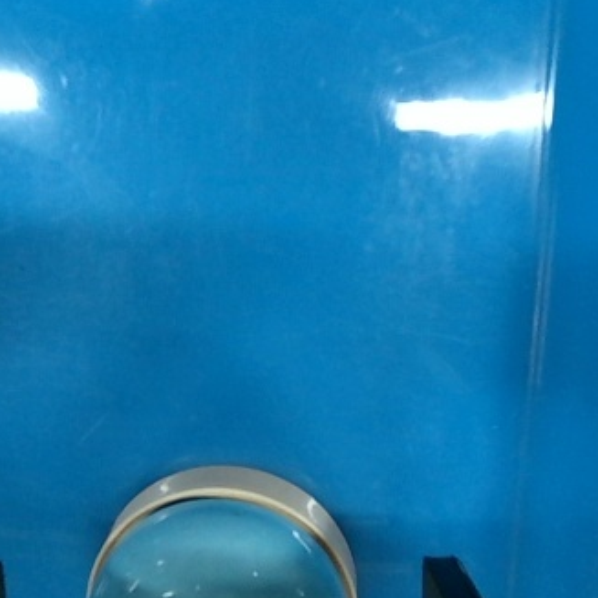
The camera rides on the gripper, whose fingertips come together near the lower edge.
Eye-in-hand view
Relative to the gripper, where exactly is the blue tray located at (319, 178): left/right, above/below, ahead/behind?
right by 2.4 cm, up by 9.0 cm and forward by 0.3 cm
